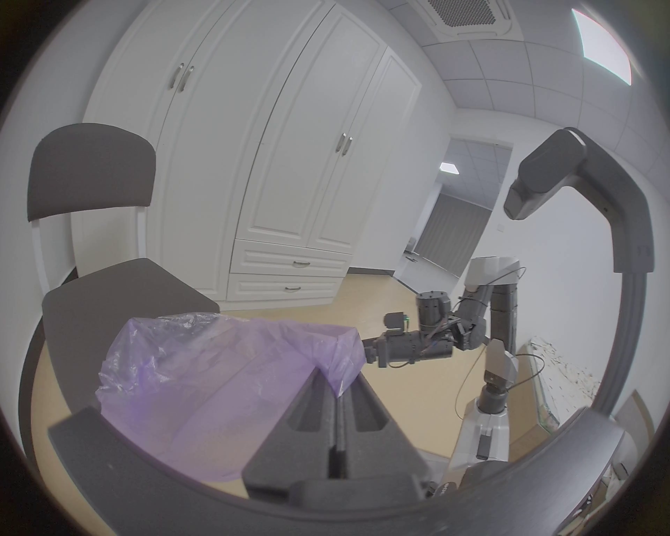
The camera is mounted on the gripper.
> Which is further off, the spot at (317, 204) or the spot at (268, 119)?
The spot at (317, 204)
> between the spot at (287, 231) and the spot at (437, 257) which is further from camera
The spot at (437, 257)
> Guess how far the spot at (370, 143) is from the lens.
90.5 centimeters
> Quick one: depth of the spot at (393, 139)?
96.4 centimeters
